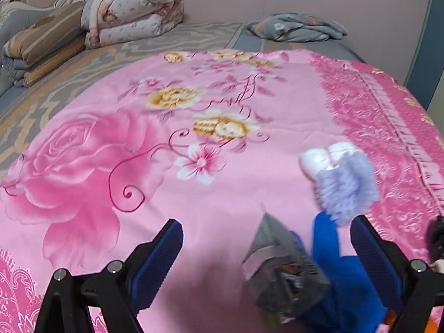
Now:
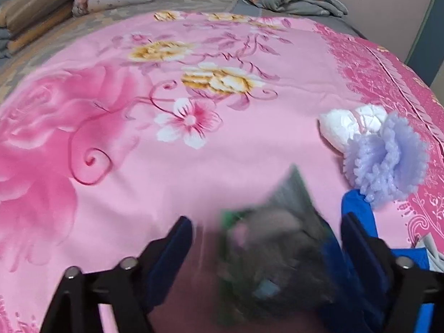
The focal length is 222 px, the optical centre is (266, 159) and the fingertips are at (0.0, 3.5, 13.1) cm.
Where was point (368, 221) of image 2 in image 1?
[332, 236]
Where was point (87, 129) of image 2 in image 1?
[121, 169]
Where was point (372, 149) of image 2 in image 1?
[333, 181]
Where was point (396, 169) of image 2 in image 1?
[356, 194]
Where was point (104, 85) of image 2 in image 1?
[130, 132]
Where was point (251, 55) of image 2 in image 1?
[250, 99]
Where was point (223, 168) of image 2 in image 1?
[226, 199]
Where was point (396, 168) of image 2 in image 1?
[355, 193]
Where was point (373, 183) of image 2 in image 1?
[334, 206]
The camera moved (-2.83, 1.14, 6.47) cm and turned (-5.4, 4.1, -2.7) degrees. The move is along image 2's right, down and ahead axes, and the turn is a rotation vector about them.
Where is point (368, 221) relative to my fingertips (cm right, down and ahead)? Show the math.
In image 1: (332, 236)
Lens distortion: too large to triangulate
Estimated depth ≈ 14.8 cm
Right of the camera ≈ 7.6 cm
Down from the camera ≈ 4.6 cm
Offset = (right, down, depth) − fingertips = (7.6, 4.6, 14.8) − (0.0, 3.5, 13.1) = (7.6, 1.1, 1.7) cm
If I closed now, would that point be between the fingertips? no
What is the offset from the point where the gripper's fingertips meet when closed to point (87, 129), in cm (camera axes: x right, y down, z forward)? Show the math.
In image 1: (121, 169)
Lens distortion: too large to triangulate
Estimated depth ≈ 16.1 cm
Right of the camera ≈ -17.4 cm
Down from the camera ≈ -3.0 cm
Offset = (right, down, depth) − fingertips = (-17.4, -3.0, 16.1) − (0.0, 3.5, 13.1) = (-17.4, -6.5, 3.0) cm
If I closed now, would that point be between the fingertips? no
